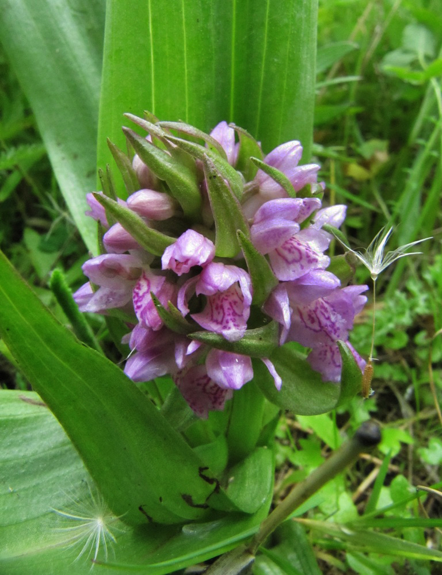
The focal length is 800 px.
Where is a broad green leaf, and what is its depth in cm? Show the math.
Pixel: (306, 382)
Endpoints: (255, 378), (359, 388)
Apparent size = √((359 - 255)² + (388 - 378)²) = 104 px
Real size ≈ 1.3 cm
Distance from the camera = focal length × real size / apparent size = 800 × 1.3 / 104 = 10.0 cm
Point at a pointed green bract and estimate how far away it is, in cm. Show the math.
Pixel: (224, 212)
Endpoints: (207, 156), (235, 255)
Apparent size = √((235 - 207)² + (255 - 156)²) = 103 px
Real size ≈ 1.1 cm
Distance from the camera = focal length × real size / apparent size = 800 × 1.1 / 103 = 8.5 cm
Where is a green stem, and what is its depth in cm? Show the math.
Pixel: (317, 480)
Endpoints: (247, 547), (377, 425)
Apparent size = √((377 - 247)² + (547 - 425)²) = 178 px
Real size ≈ 2.2 cm
Distance from the camera = focal length × real size / apparent size = 800 × 2.2 / 178 = 9.9 cm
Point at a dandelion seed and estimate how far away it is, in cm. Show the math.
Pixel: (374, 269)
Endpoints: (364, 397), (385, 226)
Apparent size = √((385 - 364)² + (397 - 226)²) = 172 px
Real size ≈ 2.1 cm
Distance from the camera = focal length × real size / apparent size = 800 × 2.1 / 172 = 9.8 cm
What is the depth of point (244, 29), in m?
0.112
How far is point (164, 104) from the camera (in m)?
0.113
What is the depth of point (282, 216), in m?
0.093
